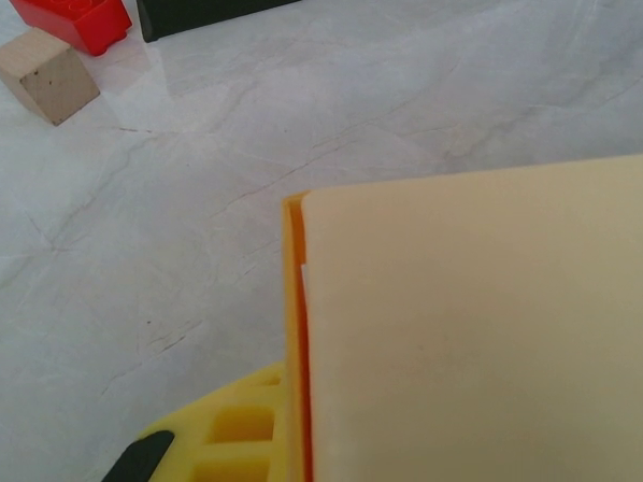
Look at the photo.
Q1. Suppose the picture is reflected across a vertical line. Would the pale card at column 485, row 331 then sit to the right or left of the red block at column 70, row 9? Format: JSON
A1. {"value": "left"}

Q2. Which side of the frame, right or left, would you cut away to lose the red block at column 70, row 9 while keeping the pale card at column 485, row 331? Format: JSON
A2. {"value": "left"}

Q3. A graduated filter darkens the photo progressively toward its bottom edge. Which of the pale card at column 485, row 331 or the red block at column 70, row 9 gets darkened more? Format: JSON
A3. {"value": "the pale card"}

